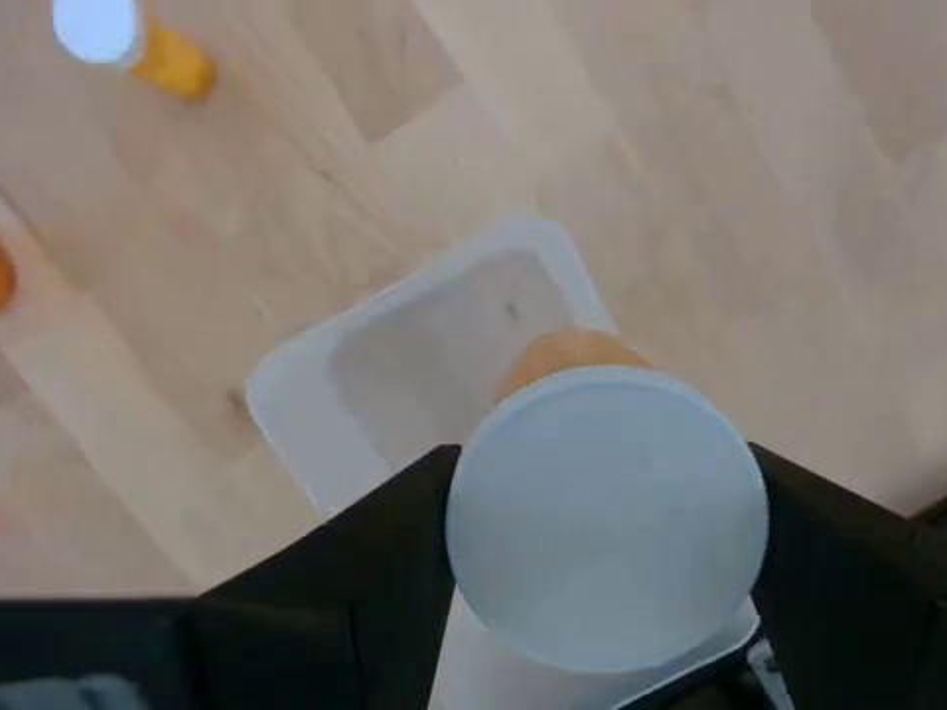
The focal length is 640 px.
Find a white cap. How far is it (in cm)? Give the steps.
Location: (608, 501)
Opposite edges: (446, 519), (766, 519)
Apparent span = 766 - 446 = 320 px
True span ≈ 4.4 cm
Depth = focal length * true span / apparent span = 640 * 4.4 / 320 = 8.8 cm
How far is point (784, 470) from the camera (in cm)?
9.2
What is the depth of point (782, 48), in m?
0.267
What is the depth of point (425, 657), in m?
0.082
